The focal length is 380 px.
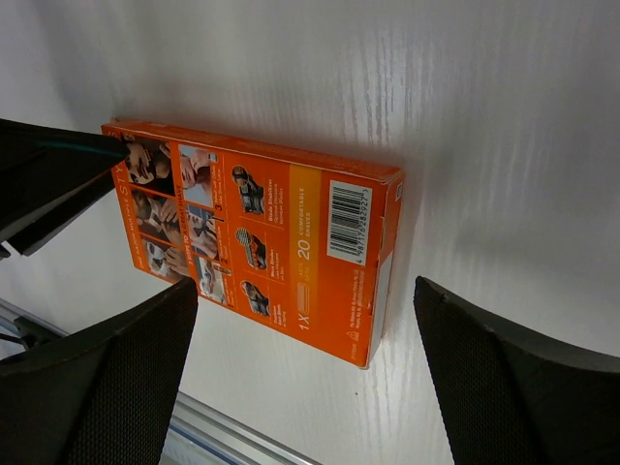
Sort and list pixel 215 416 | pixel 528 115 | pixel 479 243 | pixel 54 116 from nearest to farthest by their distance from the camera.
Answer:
1. pixel 528 115
2. pixel 479 243
3. pixel 54 116
4. pixel 215 416

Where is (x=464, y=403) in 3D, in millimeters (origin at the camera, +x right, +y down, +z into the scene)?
(42, 46, 101)

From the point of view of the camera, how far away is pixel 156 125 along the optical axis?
217mm

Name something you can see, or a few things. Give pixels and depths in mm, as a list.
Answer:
- pack (263, 233): 184 mm

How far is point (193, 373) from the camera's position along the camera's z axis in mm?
335

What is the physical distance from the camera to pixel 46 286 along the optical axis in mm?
438

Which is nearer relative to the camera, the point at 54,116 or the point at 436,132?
the point at 436,132

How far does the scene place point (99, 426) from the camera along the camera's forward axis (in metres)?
0.080

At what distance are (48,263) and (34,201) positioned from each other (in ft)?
0.891

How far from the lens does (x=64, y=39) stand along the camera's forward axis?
239 mm

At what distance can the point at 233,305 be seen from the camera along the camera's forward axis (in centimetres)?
22.1

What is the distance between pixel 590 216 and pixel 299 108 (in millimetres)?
122

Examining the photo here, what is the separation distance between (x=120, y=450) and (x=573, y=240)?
158 millimetres

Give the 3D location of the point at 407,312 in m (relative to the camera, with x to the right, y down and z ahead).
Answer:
(0.049, 0.039, 0.189)

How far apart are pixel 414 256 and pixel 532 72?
85 millimetres

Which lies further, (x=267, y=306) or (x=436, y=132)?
(x=267, y=306)

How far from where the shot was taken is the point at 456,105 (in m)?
0.139

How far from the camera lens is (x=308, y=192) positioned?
16.1cm
